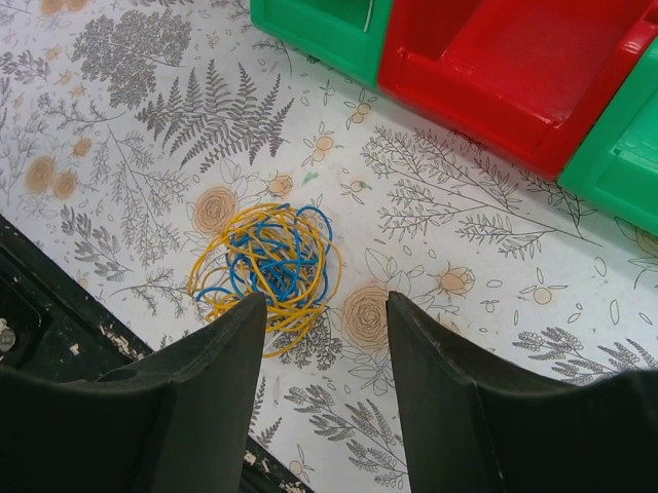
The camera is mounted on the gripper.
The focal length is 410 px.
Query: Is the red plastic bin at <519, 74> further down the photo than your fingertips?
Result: No.
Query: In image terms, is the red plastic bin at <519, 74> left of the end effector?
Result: No.
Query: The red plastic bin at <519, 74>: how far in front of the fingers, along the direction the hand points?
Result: 167 mm.
